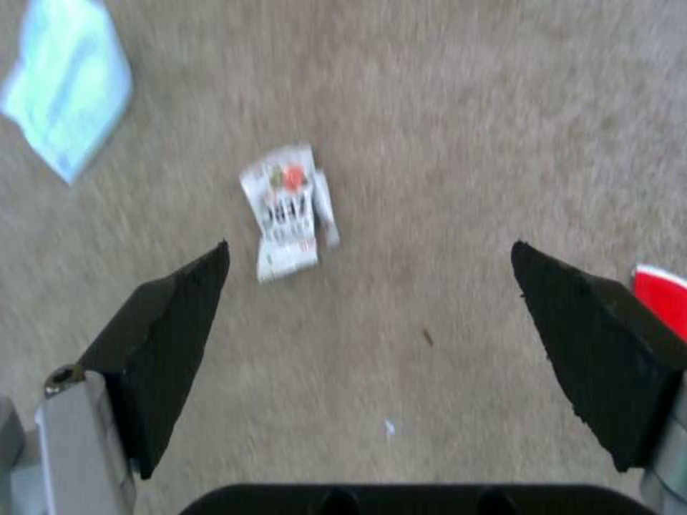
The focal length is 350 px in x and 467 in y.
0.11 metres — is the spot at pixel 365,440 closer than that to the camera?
No.
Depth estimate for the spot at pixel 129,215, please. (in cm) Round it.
28 centimetres.
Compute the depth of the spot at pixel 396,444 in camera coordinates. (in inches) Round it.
10 inches.
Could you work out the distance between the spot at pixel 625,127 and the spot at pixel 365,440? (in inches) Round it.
11 inches.
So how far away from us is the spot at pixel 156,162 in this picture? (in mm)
287 millimetres.
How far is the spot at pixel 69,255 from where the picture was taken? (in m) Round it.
0.27 metres.
